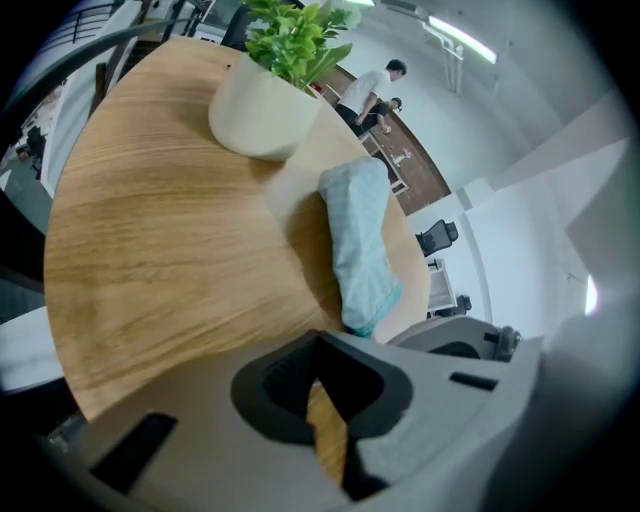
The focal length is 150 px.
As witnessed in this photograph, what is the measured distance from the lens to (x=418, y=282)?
372mm

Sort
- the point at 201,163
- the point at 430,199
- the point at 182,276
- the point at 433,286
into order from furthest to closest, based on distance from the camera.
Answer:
1. the point at 430,199
2. the point at 433,286
3. the point at 201,163
4. the point at 182,276

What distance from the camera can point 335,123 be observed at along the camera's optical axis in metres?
0.446

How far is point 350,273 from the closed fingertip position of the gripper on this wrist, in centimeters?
5.1

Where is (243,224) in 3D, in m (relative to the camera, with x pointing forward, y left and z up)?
(0.103, 0.055, 0.024)

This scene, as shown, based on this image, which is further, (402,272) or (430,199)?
(430,199)

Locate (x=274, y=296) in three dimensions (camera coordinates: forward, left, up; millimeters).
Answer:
(101, 31, -28)

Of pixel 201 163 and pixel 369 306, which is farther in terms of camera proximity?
pixel 369 306

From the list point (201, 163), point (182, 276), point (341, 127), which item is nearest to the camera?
point (182, 276)

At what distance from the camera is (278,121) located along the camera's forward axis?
0.105m

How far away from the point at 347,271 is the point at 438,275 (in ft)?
8.683

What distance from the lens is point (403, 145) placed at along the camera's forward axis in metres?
2.545

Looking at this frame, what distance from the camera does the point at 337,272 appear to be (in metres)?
0.138

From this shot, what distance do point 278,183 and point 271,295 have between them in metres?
0.110

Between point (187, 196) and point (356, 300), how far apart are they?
0.529 feet

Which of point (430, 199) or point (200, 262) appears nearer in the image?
point (200, 262)

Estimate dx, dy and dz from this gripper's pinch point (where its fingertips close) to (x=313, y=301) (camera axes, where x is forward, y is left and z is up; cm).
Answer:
(1.1, 1.2, 1.6)

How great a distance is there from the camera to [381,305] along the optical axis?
0.157 meters

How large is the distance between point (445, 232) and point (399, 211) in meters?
1.906

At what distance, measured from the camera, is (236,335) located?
0.250 ft

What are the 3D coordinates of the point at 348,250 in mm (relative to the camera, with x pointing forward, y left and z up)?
(137, -28, 5)

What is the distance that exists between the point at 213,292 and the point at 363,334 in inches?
5.41

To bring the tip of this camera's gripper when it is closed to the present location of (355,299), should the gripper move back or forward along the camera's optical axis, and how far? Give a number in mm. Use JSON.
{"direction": "forward", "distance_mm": 28}

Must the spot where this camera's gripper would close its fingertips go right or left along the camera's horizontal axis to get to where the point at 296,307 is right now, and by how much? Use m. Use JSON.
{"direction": "left", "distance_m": 0.024}

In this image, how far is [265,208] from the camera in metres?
0.121

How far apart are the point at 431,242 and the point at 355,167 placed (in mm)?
2278

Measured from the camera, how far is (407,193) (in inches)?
113.34
